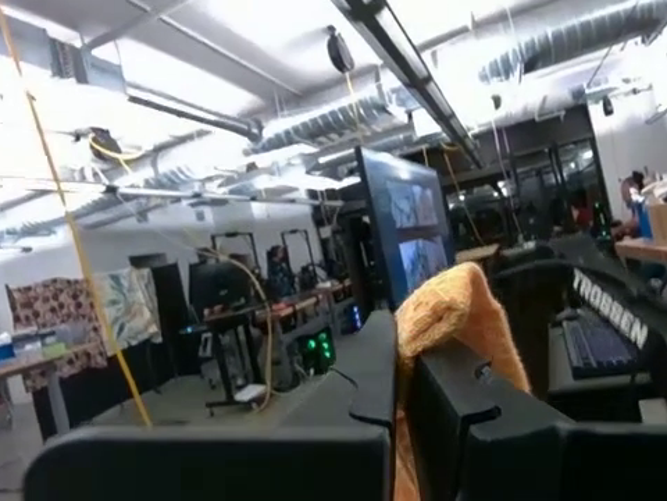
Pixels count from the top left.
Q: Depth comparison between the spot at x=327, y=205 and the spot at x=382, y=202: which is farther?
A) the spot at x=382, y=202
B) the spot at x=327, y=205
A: B
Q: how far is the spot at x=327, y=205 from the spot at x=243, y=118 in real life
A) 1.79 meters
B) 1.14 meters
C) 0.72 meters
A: A
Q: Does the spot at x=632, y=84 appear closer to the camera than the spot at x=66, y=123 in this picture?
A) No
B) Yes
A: A
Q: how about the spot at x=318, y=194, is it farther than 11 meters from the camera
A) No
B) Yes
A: A
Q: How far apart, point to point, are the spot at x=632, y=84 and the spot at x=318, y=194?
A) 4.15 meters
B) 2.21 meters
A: A
